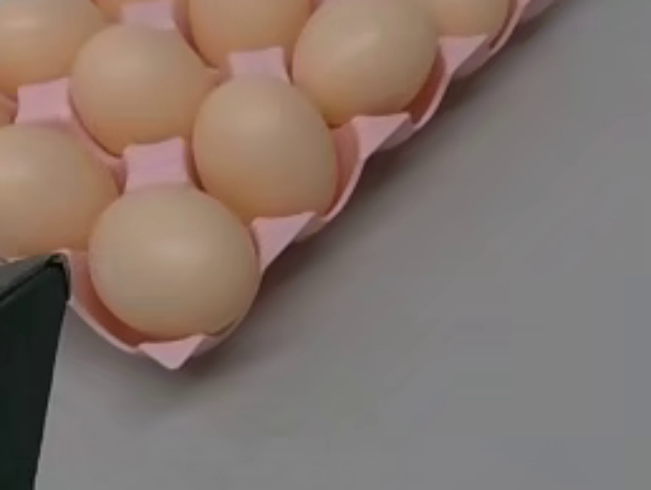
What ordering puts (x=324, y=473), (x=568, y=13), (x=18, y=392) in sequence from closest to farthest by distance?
(x=18, y=392) < (x=324, y=473) < (x=568, y=13)

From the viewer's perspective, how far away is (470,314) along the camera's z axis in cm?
27.8

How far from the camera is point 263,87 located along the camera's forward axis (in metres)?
0.275

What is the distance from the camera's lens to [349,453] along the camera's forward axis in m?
0.249

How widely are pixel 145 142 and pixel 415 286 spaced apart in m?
0.087

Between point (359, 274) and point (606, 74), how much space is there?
0.395ft

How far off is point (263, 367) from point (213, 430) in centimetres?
2.3

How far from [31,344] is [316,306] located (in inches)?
7.68

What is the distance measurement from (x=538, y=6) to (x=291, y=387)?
0.526 feet

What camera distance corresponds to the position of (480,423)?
25.4 cm

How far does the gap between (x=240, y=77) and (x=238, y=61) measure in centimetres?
1.9

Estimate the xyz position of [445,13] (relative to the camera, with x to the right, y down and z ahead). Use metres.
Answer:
(0.036, -0.071, 0.304)

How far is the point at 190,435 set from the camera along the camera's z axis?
256mm

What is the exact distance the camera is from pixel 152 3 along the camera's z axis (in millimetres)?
316

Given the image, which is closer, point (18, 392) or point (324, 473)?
point (18, 392)

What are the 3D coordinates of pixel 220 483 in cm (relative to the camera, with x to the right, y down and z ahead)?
(-2.6, 5.9, 24.6)

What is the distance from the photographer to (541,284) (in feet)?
0.930

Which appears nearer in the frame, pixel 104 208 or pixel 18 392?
pixel 18 392

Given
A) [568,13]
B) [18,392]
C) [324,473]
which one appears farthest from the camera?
[568,13]

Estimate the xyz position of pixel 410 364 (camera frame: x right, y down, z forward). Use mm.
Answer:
(22, 32, 268)

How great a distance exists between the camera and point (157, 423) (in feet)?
0.850

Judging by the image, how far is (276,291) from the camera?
0.289m
